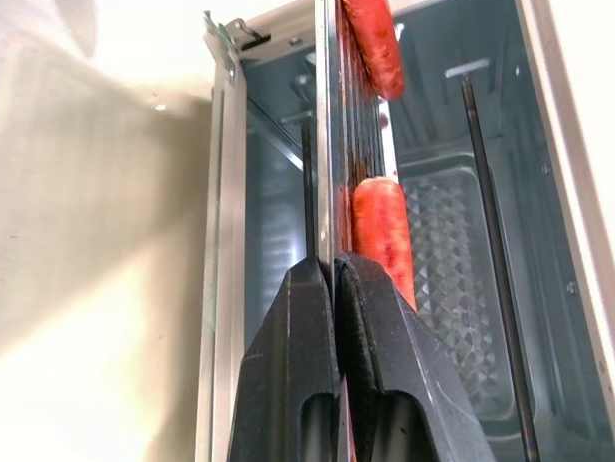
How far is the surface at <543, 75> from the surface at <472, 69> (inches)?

approx. 4.2 in

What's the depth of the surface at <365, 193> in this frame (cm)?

approx. 12.1 cm

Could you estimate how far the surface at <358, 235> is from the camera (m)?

approx. 0.119 m

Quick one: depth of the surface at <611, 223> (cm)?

approx. 12.4 cm

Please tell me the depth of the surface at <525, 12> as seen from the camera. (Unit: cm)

approx. 15.1 cm

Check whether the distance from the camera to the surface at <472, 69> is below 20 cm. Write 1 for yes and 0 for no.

0

